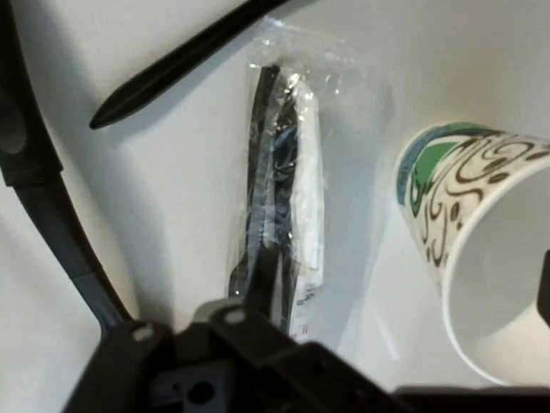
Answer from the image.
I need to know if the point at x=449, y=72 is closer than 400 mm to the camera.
yes

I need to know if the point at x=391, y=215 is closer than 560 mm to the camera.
yes

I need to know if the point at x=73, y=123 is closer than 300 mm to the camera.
yes

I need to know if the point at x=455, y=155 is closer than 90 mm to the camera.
no

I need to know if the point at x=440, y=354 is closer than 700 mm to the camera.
yes

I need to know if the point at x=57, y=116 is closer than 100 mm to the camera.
no

